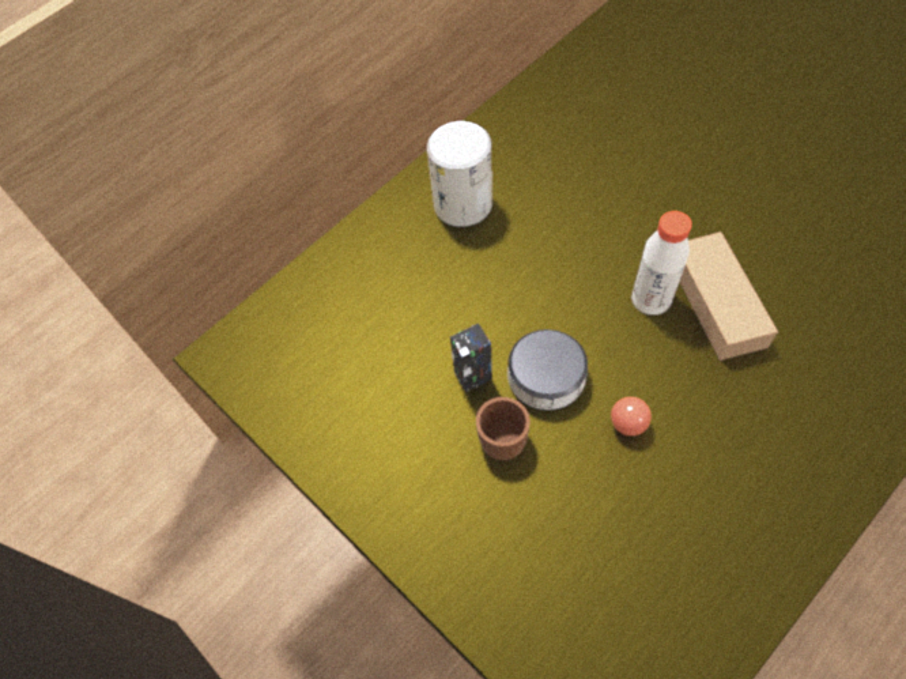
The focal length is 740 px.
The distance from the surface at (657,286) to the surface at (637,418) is 152 mm.
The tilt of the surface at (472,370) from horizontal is 90°.
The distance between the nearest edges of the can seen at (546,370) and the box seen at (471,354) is 17 mm.
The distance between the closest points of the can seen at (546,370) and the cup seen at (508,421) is 20 mm.
